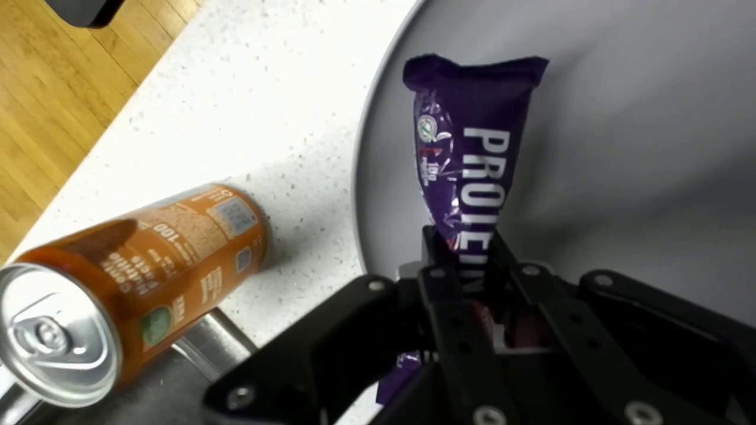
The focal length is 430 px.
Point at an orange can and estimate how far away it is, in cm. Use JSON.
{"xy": [159, 260], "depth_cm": 16.0}
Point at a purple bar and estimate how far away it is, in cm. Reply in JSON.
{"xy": [472, 147], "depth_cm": 13.4}
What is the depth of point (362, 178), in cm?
19.7
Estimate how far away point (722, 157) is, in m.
0.174
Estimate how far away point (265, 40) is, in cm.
20.4
